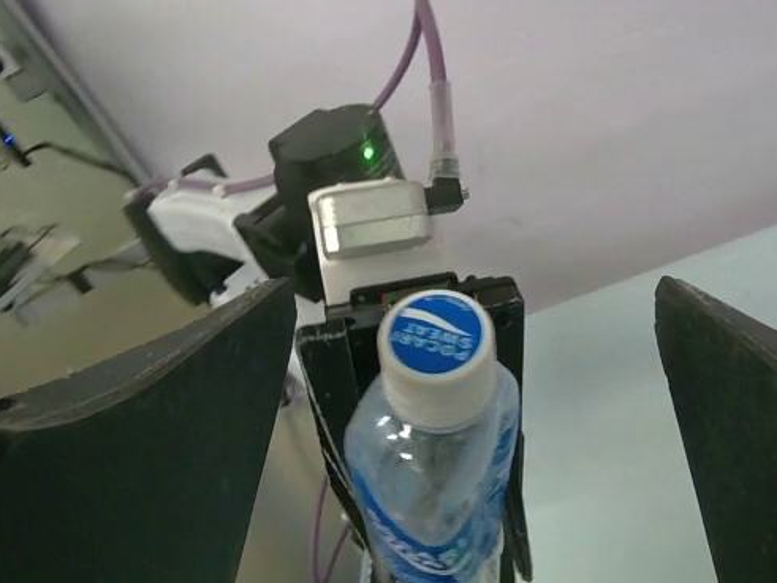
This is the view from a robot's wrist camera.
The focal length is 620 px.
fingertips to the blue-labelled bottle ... 6.0 centimeters
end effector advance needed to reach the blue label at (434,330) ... 0.6 centimeters
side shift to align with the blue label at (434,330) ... 1.1 centimeters left
